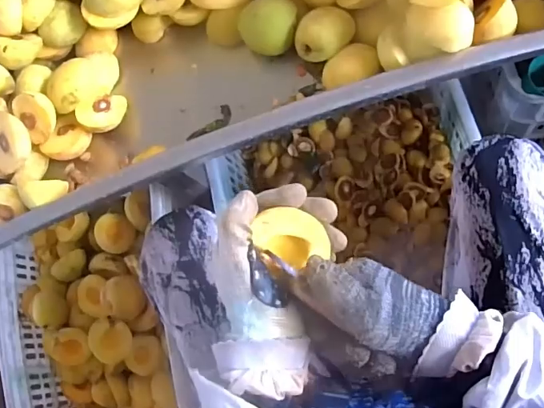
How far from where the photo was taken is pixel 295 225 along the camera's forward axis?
1.149 feet

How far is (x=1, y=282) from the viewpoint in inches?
28.89

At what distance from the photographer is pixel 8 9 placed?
0.49 m

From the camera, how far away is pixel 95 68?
0.54 meters

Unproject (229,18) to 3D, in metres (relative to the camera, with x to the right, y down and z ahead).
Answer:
(-0.053, -0.206, 0.525)

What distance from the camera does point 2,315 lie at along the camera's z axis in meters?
0.72

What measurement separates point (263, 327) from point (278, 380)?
0.04 metres

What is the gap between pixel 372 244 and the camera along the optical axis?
0.68 meters

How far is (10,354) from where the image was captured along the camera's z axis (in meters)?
0.70

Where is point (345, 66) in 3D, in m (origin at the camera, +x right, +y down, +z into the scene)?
(0.069, -0.136, 0.470)

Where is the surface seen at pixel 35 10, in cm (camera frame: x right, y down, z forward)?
(-30.1, -23.2, 52.2)

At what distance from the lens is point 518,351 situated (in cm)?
29.0

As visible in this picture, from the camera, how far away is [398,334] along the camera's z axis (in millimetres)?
315
